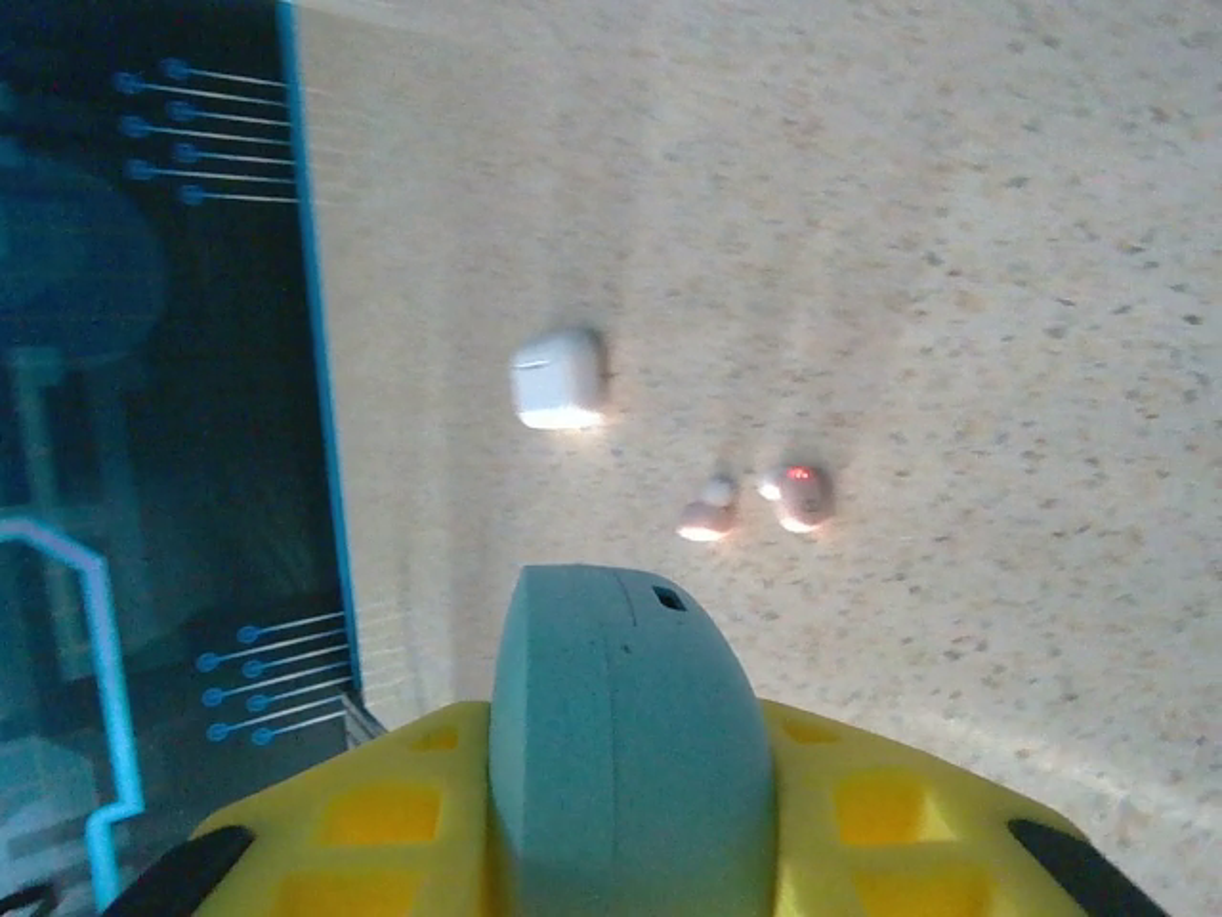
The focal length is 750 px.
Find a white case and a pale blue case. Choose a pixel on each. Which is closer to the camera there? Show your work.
White case: at (558, 375), depth ≈ 33.5 cm
Pale blue case: at (631, 747), depth ≈ 7.0 cm
Depths: 7.0 < 33.5
Closer to the camera: pale blue case
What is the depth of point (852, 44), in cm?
21.9
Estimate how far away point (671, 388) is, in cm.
30.5
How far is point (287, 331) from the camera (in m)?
0.754
